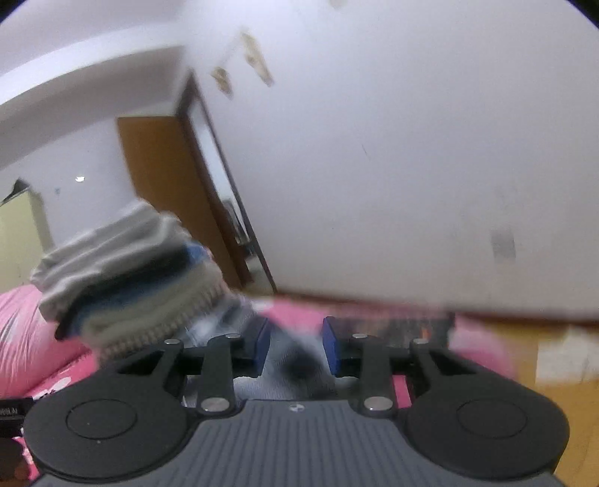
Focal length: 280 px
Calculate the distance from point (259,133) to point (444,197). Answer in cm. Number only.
110.2
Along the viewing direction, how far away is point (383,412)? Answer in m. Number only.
0.054
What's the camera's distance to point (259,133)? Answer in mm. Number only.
1507
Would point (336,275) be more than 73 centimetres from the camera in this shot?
yes
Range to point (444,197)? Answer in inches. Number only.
33.4
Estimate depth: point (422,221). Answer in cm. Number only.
95.6
